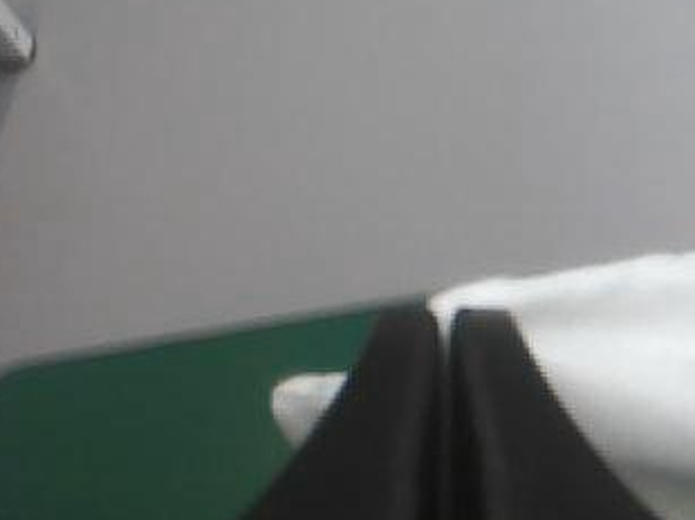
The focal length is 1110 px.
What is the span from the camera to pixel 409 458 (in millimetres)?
89

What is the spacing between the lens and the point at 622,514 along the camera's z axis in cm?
8.0

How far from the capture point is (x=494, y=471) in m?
0.087

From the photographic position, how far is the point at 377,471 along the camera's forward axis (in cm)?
8.7

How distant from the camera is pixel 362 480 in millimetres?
86

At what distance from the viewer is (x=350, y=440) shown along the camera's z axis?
0.092m

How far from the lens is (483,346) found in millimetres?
106

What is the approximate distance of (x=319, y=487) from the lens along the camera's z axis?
0.085m

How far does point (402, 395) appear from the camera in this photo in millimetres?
98
